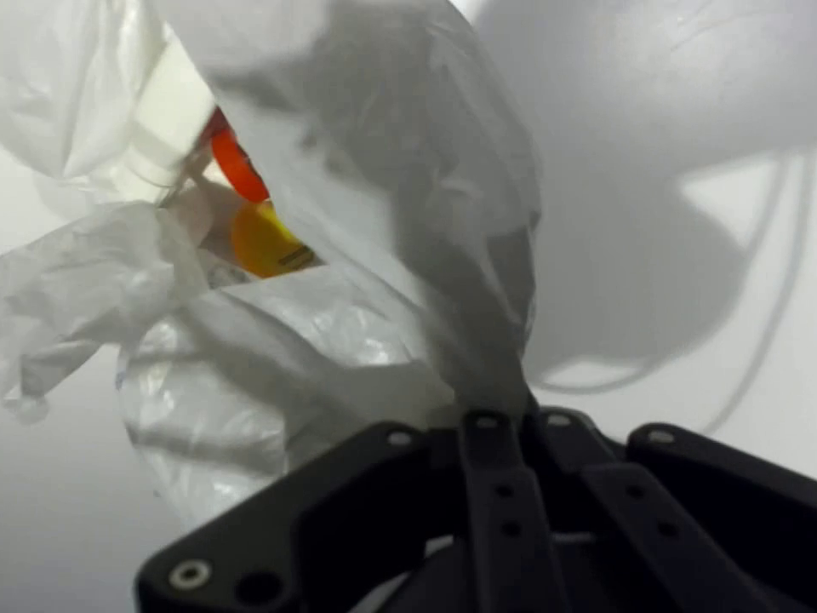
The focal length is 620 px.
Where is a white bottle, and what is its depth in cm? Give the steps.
Position in the image: (176, 105)
Endpoints: (134, 111), (196, 141)
Size in the image = sqrt((196 - 134)^2 + (141 - 111)^2) = 69 px
Real size: about 3.5 cm
Depth = focal length * real size / size in the image = 620 * 3.5 / 69 = 31.4 cm
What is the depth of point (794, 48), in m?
0.335
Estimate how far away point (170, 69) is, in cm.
29.8
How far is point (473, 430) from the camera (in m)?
0.125
